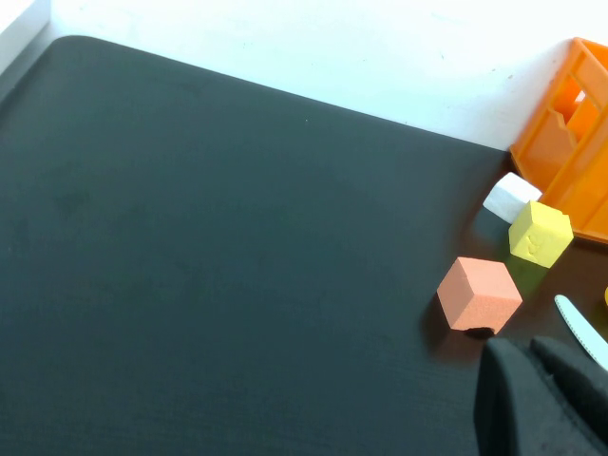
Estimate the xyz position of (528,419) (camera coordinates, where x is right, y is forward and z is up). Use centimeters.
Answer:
(3.2, 8.2, -2.6)

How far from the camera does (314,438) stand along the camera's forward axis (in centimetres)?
31.4

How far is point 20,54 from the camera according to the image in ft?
1.778

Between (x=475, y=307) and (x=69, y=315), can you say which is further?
(x=475, y=307)

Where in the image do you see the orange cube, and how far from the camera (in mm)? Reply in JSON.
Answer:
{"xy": [477, 294], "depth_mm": 385}

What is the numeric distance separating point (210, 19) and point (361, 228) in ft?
0.882

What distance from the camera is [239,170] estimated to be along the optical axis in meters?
0.480

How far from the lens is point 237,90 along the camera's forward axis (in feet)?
1.911

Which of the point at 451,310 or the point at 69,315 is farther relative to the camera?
the point at 451,310

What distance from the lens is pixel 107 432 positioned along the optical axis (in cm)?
28.3

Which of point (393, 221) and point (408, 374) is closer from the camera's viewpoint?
point (408, 374)

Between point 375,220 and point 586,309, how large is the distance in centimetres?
18.7

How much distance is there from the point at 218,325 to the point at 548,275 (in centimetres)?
30.2

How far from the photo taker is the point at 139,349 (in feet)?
1.061

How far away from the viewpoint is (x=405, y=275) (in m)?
0.440

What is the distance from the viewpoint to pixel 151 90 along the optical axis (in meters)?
0.536

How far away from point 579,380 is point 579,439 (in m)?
0.018

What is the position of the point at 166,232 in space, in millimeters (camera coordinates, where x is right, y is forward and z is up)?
(-93, 399, 3)
